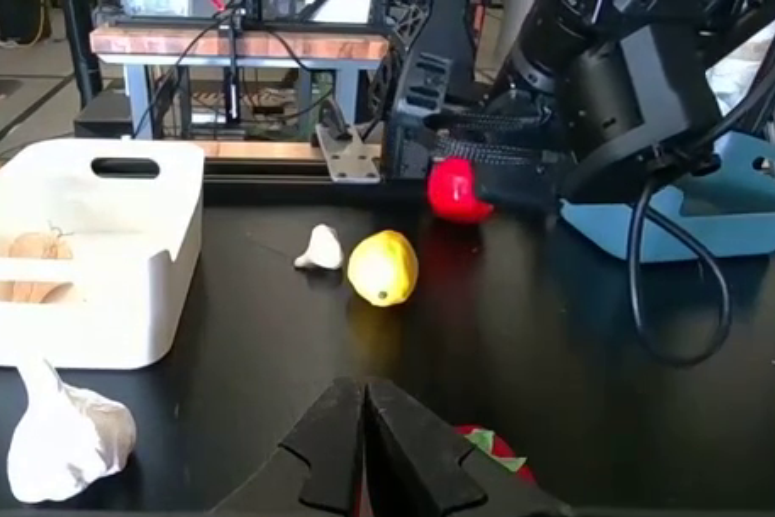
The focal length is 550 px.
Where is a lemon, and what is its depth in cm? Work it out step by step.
Position in the image: (382, 272)
Edges: (359, 244), (409, 294)
Apparent size = √((409 − 359)² + (294 − 244)²) = 71 px
Real size ≈ 5.2 cm
Distance from the camera = focal length × real size / apparent size = 550 × 5.2 / 71 = 40.3 cm
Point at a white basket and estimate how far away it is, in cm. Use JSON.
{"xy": [126, 219], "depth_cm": 47.3}
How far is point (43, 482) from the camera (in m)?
0.250
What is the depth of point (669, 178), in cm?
27.3
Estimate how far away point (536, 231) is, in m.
0.525
